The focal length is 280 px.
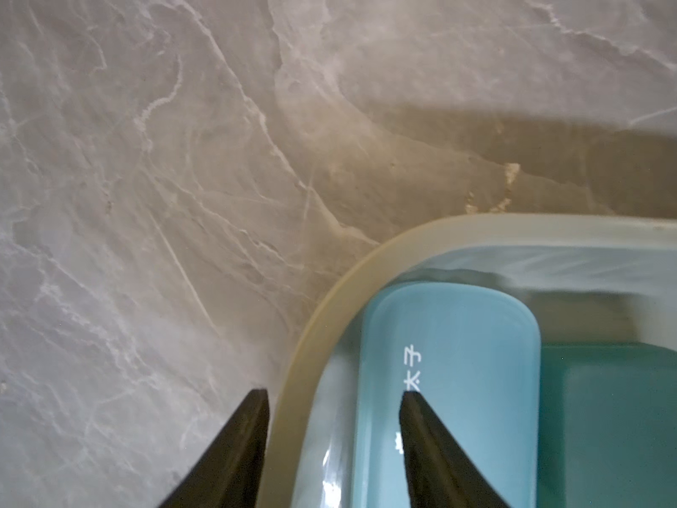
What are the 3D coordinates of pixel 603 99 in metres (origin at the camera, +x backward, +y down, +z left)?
(-0.155, -0.078, -0.142)

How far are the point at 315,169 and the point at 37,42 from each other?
0.15 metres

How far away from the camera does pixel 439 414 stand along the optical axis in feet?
0.39

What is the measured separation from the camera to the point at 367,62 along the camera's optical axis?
0.15 meters

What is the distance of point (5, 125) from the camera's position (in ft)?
0.44

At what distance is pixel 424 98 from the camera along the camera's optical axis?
0.15m

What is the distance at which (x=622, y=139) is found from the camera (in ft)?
0.51

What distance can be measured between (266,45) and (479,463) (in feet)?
0.67

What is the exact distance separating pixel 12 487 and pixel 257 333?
5.26 inches

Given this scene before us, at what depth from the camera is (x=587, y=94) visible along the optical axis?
0.15 meters

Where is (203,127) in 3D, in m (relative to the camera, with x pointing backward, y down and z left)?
(-0.140, -0.060, 0.069)

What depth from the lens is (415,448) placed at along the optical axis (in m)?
0.08

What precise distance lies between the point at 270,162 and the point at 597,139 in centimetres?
17.4

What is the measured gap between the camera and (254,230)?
0.14 meters
